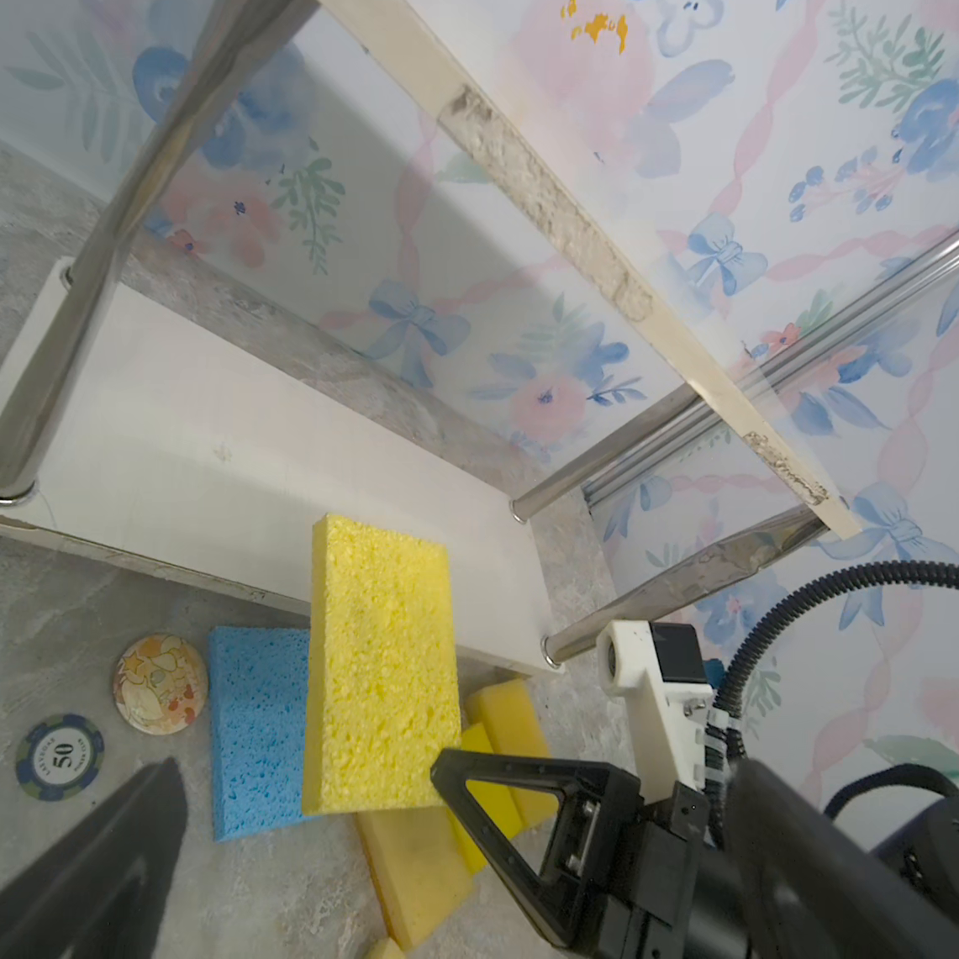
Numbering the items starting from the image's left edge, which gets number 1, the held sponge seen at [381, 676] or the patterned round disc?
The patterned round disc.
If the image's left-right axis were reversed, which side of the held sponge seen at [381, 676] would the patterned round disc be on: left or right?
Right.
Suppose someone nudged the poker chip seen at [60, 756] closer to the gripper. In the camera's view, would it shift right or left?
Right.
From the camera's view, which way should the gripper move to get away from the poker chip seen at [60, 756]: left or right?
Right.
